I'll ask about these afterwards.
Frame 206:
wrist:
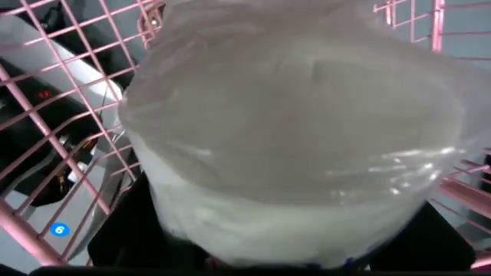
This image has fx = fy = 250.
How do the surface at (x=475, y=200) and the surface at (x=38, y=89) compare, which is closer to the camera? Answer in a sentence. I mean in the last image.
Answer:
Of the surface at (x=38, y=89) and the surface at (x=475, y=200), the one nearer the lens is the surface at (x=475, y=200).
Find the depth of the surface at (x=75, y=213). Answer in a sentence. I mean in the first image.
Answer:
The distance from the camera to the surface at (x=75, y=213) is 26.2 inches.
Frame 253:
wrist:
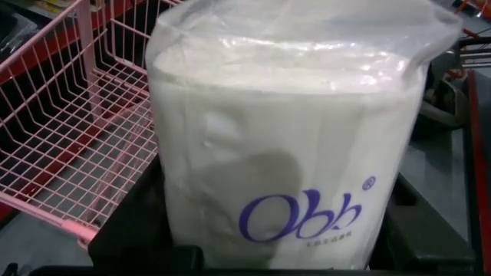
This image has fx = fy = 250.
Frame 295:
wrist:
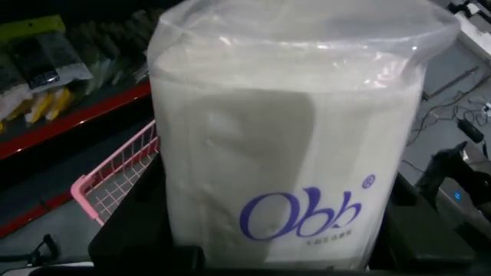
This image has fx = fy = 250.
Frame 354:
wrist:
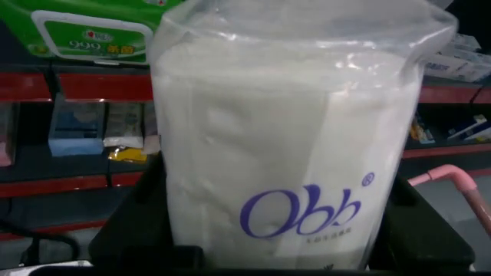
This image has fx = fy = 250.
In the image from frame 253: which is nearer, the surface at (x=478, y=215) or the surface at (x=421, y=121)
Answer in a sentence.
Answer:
Weighing the surface at (x=478, y=215) against the surface at (x=421, y=121) for camera distance, the nearer is the surface at (x=478, y=215).
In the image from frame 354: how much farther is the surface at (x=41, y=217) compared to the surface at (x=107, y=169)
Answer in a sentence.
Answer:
With the surface at (x=107, y=169) set to zero depth, the surface at (x=41, y=217) sits at 9.8 inches.
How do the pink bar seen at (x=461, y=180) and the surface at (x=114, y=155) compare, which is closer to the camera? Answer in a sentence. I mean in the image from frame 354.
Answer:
The pink bar seen at (x=461, y=180) and the surface at (x=114, y=155) differ in depth, and the closer of them is the pink bar seen at (x=461, y=180).
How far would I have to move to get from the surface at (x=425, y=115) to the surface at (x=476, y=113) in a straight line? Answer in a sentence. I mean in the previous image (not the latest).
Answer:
distance from the surface at (x=425, y=115) to the surface at (x=476, y=113) is roughly 25.2 inches
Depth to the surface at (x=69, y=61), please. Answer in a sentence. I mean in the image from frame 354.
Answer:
The distance from the camera to the surface at (x=69, y=61) is 12.1 inches.
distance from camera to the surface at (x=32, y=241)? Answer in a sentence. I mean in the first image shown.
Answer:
The camera sees the surface at (x=32, y=241) at a depth of 8.2 inches.
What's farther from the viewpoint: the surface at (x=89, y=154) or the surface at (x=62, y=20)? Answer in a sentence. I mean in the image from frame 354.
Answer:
As for the surface at (x=89, y=154) and the surface at (x=62, y=20), the farther away is the surface at (x=89, y=154).
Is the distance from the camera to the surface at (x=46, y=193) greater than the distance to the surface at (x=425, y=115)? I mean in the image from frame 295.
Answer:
No
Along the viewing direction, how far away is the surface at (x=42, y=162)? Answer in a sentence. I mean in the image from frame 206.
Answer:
The surface at (x=42, y=162) has a depth from the camera of 26.1 inches.
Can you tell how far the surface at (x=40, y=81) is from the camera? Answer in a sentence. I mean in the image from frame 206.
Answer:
Along the camera's viewing axis, the surface at (x=40, y=81) is 22.2 inches out.
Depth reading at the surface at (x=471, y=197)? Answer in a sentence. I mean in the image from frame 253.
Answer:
The z-distance from the camera to the surface at (x=471, y=197) is 47.4 inches.
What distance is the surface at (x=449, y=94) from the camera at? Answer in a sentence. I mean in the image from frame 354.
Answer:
Along the camera's viewing axis, the surface at (x=449, y=94) is 23.1 inches out.
